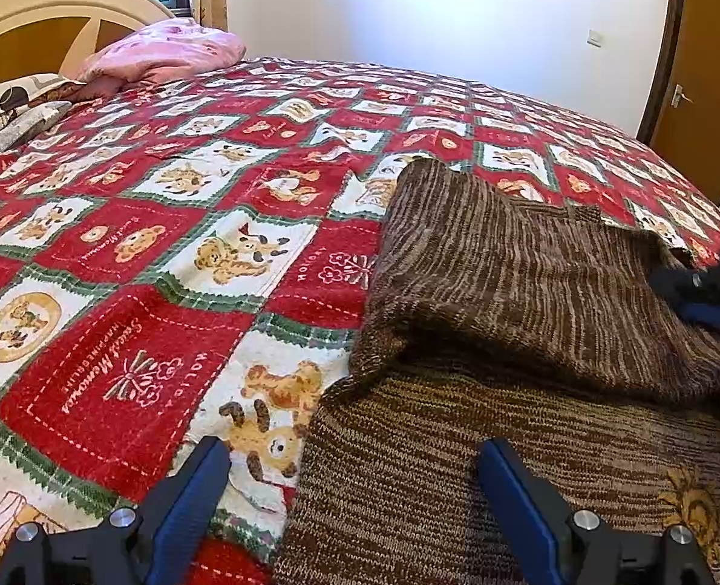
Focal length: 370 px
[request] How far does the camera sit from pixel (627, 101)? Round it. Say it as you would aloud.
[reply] one hundred fifty centimetres
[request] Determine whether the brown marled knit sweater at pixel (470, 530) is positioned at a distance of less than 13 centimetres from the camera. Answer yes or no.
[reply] yes
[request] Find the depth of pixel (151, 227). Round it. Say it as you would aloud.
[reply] twenty centimetres
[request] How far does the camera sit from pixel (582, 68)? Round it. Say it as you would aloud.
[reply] one hundred forty-eight centimetres
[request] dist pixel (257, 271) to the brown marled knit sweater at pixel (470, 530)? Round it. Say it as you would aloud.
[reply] fourteen centimetres
